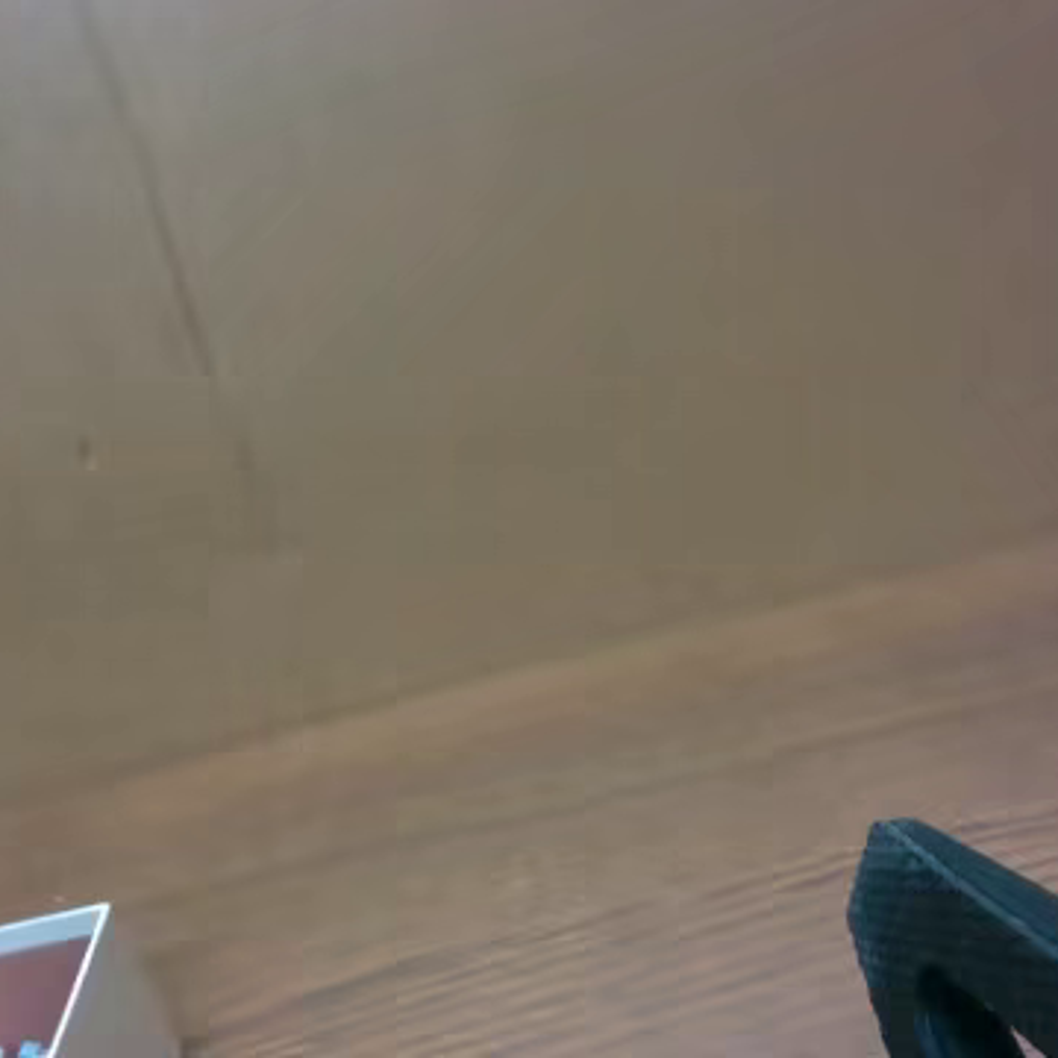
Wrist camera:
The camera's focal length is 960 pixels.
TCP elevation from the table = 28.9 cm
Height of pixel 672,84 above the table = 35.3 cm
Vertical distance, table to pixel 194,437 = 22.7 cm
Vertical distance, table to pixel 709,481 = 10.1 cm
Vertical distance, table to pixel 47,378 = 29.2 cm
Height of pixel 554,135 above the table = 34.4 cm
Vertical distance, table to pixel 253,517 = 16.2 cm
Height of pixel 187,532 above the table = 16.4 cm
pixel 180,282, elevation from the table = 32.5 cm
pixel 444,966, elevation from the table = 0.0 cm
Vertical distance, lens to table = 35.2 cm
